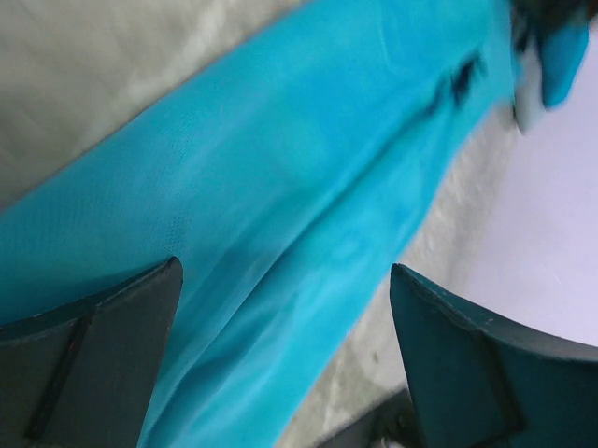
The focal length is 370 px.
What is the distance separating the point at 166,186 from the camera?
13.4cm

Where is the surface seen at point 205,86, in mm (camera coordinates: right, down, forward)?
(-35, -52, 136)

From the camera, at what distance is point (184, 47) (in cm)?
12.9

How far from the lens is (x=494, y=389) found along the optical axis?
68mm

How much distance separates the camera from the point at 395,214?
0.980 feet

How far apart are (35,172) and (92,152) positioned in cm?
1.6

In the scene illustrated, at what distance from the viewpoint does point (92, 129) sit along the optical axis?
0.113m

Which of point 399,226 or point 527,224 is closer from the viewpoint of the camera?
point 399,226

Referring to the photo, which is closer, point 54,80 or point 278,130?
point 54,80

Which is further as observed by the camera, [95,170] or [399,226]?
[399,226]

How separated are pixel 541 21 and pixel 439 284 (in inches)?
13.56

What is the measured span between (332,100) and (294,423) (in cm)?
24.1

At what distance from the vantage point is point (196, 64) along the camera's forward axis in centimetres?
13.5

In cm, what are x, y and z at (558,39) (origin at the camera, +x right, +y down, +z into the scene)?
(31.6, -22.6, 43.8)

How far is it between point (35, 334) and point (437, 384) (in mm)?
95

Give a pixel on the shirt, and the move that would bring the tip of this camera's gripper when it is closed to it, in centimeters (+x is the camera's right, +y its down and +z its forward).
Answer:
(280,186), offset (-0.2, -3.7, 3.0)

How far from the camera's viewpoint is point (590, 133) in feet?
2.260

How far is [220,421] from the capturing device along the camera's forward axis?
19.4cm
